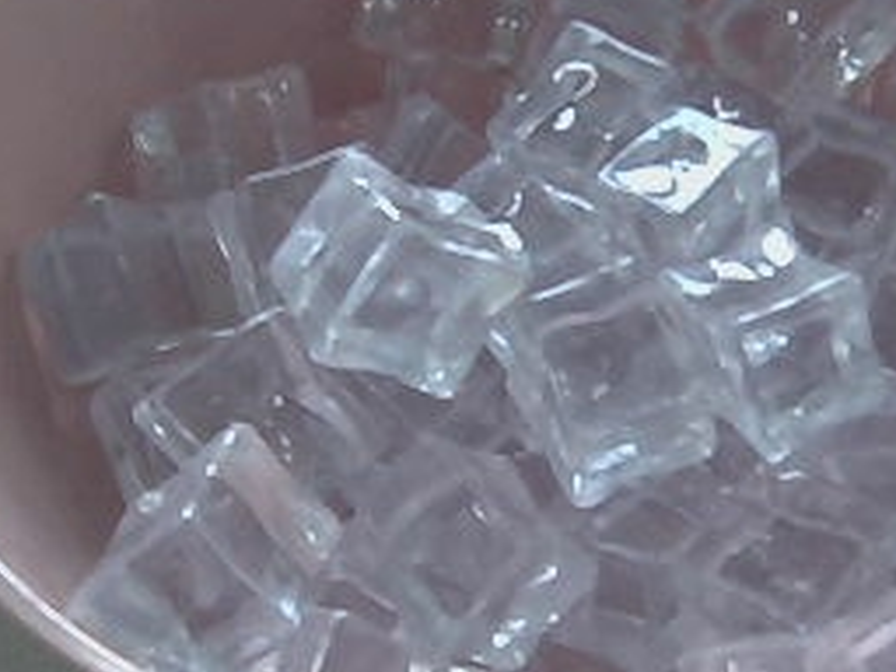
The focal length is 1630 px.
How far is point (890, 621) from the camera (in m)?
0.179
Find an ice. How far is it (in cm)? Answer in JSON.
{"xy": [397, 278], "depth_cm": 22.6}
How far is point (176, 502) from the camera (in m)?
0.202
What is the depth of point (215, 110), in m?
0.246
